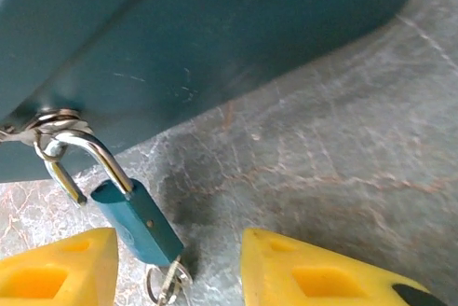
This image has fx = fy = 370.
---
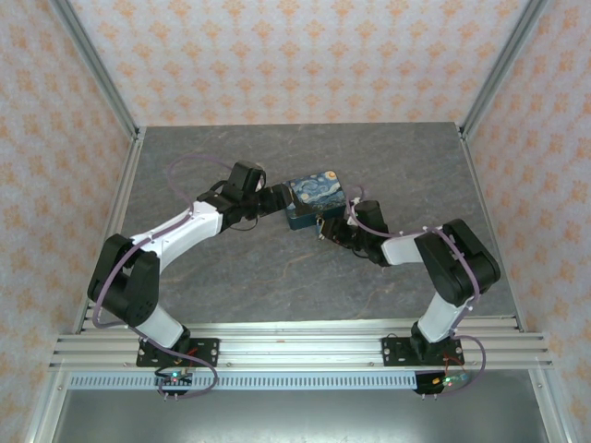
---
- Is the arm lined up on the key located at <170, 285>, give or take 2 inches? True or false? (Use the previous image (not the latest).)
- True.
